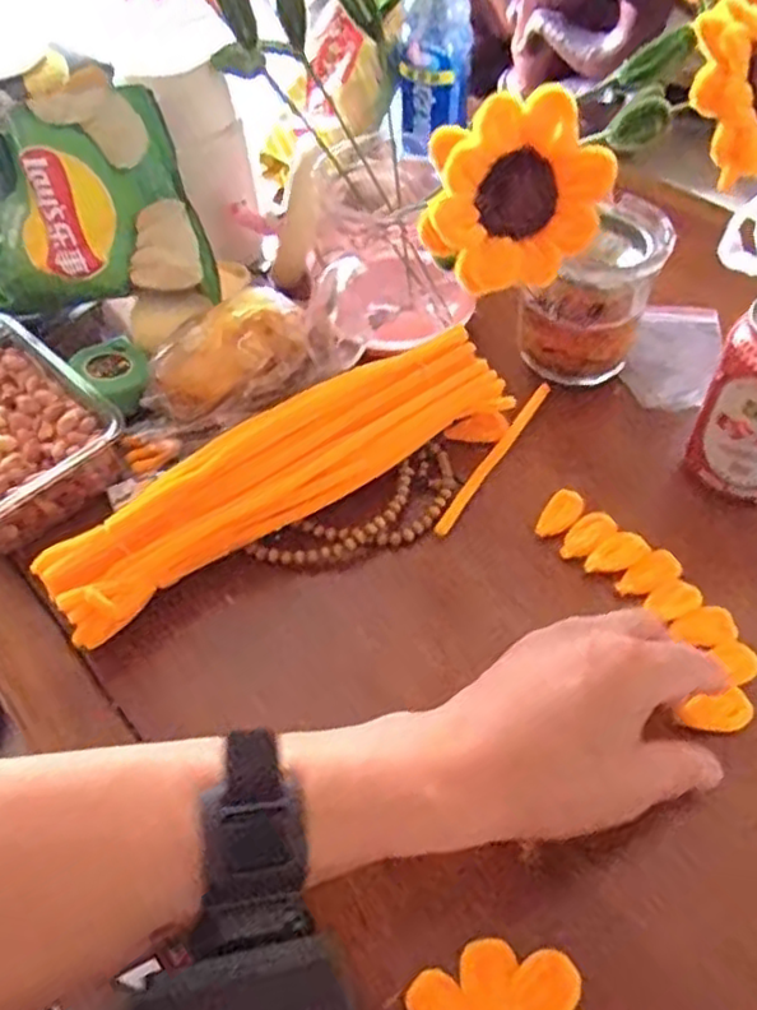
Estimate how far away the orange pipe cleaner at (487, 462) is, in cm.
51.3
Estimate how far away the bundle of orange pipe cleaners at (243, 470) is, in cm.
47.6
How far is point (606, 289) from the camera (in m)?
0.50
